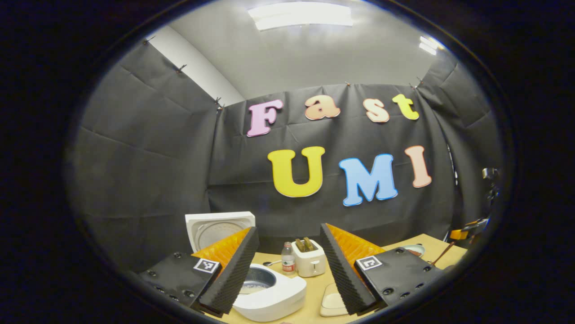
[INFO] the surface at (292, 196) / the surface at (254, 127) distance: 679 millimetres
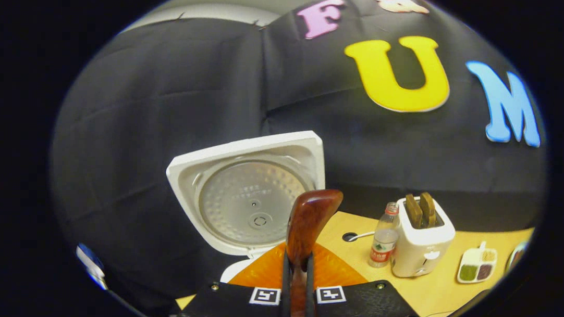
[INFO] the rice cooker at (243, 190) / the bottle at (381, 237) distance: 334 millimetres
